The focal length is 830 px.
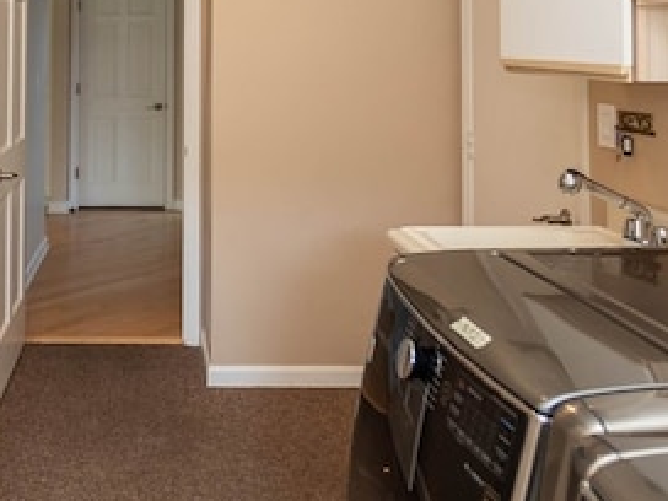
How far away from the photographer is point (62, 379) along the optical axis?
137 inches

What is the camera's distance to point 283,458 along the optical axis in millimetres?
2906

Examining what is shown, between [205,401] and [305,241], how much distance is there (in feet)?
2.57

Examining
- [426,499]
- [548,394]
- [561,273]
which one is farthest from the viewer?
[561,273]

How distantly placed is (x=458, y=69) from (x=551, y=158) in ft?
2.72

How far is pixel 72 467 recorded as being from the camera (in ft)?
8.88

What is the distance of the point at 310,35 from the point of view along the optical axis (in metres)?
3.42

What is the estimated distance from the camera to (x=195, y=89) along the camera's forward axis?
152 inches

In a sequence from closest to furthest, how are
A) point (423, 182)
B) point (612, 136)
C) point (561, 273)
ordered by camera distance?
point (561, 273)
point (612, 136)
point (423, 182)

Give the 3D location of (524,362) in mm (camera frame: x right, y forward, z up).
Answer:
(223, 1043, -133)

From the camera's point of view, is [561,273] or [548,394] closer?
[548,394]

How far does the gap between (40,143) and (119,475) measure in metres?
4.12

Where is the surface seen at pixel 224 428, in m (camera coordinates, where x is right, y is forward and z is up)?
(-0.42, 3.12, -0.67)

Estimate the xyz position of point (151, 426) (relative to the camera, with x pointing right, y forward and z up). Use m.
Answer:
(-0.70, 3.10, -0.66)

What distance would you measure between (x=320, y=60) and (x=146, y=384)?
5.12ft

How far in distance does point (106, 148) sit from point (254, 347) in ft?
17.0

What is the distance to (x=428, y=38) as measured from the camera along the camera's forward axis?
347 cm

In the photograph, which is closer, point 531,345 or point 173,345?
point 531,345

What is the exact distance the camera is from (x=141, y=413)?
320cm

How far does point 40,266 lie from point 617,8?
188 inches

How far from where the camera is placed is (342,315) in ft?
11.8

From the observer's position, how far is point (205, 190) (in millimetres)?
3934

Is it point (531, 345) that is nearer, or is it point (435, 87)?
point (531, 345)
